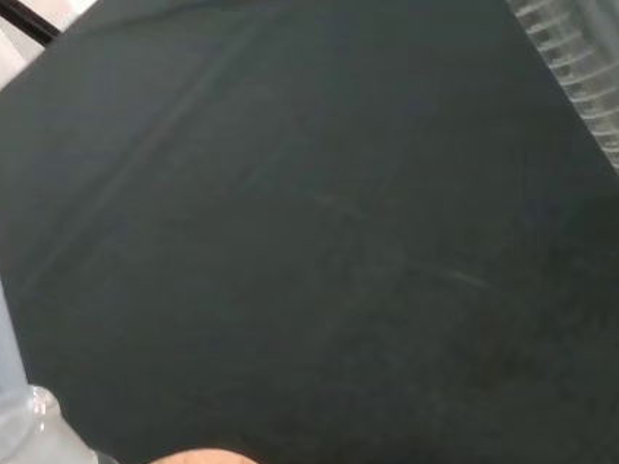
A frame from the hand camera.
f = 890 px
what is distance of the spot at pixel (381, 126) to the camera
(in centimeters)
40.4 cm
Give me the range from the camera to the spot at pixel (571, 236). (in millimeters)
294 mm
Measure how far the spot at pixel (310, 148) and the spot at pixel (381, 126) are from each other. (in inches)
1.4 in
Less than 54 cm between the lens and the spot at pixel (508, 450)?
yes
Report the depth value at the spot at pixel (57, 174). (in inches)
20.9 in
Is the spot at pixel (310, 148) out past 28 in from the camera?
no
